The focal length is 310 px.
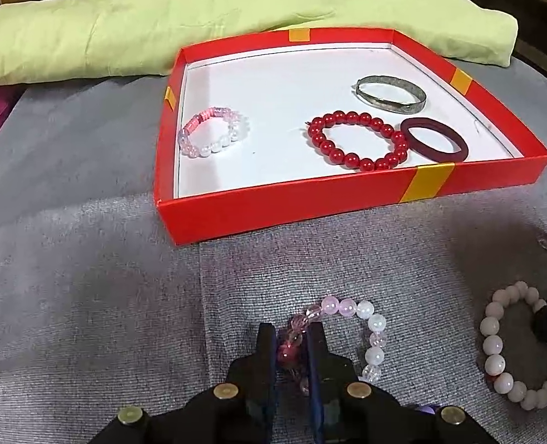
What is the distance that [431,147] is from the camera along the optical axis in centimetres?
18.0

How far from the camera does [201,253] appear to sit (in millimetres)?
152

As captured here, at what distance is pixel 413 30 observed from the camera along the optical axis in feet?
1.038

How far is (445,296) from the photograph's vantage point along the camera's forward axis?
12.5 cm

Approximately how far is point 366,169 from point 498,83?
346 mm

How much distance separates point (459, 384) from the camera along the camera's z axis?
99mm

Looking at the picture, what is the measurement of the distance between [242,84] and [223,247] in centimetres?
17.8

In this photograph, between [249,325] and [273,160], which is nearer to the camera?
[249,325]

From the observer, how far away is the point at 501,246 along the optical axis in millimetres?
140

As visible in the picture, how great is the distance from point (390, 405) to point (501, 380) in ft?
0.249

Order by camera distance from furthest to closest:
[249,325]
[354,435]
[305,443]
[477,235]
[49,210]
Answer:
1. [49,210]
2. [477,235]
3. [249,325]
4. [305,443]
5. [354,435]

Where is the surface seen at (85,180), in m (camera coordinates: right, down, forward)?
(-0.141, -0.034, 0.199)

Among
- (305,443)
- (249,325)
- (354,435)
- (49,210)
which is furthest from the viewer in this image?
(49,210)

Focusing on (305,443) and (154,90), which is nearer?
(305,443)

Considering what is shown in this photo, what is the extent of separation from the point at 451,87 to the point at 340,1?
194 millimetres

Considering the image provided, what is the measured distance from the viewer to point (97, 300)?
136 mm

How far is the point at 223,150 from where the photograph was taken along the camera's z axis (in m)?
0.195

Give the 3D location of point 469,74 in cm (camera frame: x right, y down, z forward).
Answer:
(25.7, -20.8, 31.8)

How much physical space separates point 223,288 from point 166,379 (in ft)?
0.160

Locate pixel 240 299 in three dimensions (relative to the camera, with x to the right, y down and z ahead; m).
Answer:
(-0.015, 0.034, 0.133)

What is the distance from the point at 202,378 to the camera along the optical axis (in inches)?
4.36

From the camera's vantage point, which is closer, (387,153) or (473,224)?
(473,224)

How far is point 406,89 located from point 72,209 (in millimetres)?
293
